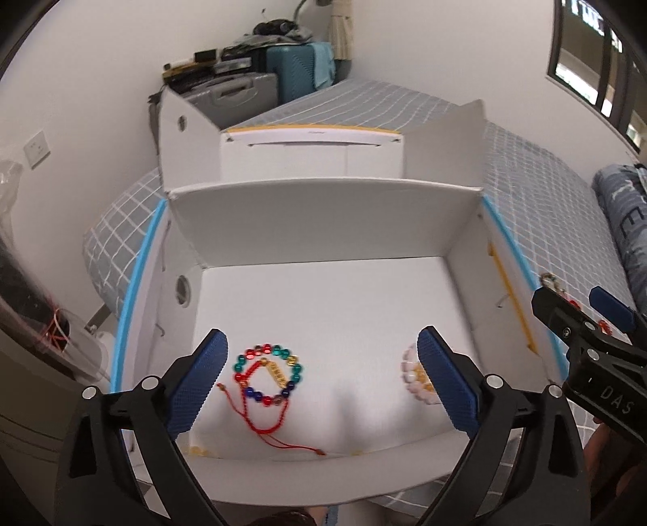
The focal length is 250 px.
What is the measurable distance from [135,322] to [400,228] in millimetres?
271

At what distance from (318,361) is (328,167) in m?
0.329

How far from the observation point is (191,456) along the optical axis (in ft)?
0.528

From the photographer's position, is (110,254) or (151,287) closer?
(151,287)

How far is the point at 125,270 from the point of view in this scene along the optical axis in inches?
11.30

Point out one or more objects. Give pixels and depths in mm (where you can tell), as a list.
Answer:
- bead bracelet [267, 375]
- red cord [267, 425]
- box [324, 195]: 224 mm

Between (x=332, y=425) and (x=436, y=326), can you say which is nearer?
(x=332, y=425)

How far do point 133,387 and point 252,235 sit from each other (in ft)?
0.617

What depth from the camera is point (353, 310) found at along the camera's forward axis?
0.271m

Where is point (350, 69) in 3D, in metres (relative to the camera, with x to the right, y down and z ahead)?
(0.155, -1.046, 1.015)

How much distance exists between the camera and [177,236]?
21.9cm

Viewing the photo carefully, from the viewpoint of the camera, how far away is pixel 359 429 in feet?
0.643

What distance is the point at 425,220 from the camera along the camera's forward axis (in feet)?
0.862

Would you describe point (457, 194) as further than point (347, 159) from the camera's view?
No

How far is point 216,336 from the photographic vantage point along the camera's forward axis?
99 millimetres

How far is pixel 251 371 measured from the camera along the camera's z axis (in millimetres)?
224

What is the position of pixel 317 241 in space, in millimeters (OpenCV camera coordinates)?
(-5, -27, 275)

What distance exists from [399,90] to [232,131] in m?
0.953
